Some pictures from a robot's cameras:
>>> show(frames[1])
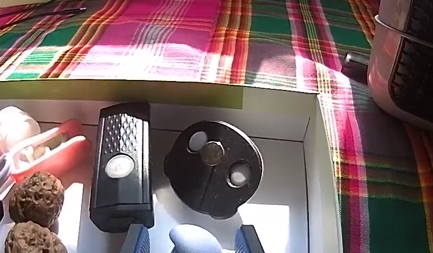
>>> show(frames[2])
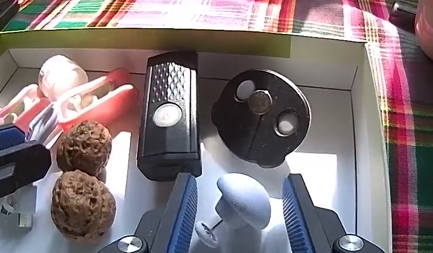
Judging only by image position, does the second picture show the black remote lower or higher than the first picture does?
higher
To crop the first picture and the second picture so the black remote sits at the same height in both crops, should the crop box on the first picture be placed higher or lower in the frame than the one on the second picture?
lower
